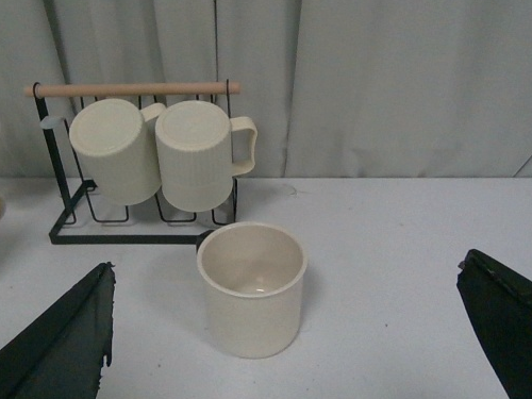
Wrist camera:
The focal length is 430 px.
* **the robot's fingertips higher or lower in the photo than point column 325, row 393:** higher
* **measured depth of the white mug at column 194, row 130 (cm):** 42
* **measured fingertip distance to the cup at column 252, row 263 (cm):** 33
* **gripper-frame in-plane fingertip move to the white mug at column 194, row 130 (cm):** left 5, then down 11
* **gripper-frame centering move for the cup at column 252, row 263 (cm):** right 1, then down 22
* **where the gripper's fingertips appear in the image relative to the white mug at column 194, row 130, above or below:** below
